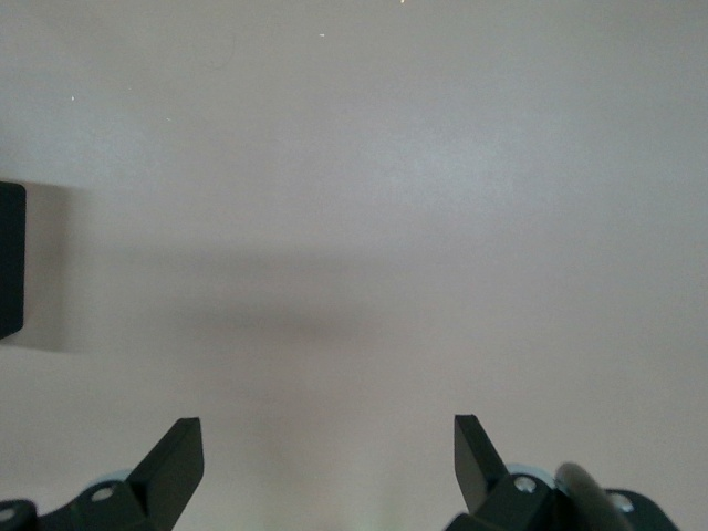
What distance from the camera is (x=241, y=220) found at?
0.614 meters

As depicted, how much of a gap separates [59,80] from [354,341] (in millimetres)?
561

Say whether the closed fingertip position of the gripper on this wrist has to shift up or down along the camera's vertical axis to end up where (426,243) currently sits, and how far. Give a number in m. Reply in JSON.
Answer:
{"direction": "up", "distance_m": 0.093}

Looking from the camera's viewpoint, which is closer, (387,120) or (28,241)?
(387,120)

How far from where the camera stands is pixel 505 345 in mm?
621

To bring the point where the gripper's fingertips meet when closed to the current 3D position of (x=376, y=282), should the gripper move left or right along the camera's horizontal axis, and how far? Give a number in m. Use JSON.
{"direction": "right", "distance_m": 0.039}

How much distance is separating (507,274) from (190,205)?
1.520 ft

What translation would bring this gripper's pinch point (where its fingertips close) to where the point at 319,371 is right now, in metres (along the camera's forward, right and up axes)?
(0.477, -0.046, -0.096)

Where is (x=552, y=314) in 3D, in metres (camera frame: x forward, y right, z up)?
(0.611, 0.280, -0.068)

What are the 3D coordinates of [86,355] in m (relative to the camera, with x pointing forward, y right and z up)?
(0.657, -0.418, -0.137)

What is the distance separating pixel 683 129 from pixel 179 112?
0.685m

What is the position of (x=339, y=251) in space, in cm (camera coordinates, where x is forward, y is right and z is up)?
(61.3, -2.5, 2.2)

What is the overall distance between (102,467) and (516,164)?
788 mm

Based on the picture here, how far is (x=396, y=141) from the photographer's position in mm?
588

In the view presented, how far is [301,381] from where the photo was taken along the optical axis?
645 mm

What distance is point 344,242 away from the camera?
0.611m

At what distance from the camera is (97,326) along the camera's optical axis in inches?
25.59

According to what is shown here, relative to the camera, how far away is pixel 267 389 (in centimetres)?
65.0

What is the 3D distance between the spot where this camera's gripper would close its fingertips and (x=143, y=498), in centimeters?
6.9

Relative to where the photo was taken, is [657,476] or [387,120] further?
[657,476]

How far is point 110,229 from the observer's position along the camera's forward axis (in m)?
0.627

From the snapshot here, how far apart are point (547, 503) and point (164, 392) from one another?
2.209 feet

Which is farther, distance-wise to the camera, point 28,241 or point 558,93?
point 28,241

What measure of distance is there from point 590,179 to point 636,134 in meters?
0.083

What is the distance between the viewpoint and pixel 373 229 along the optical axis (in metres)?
0.606
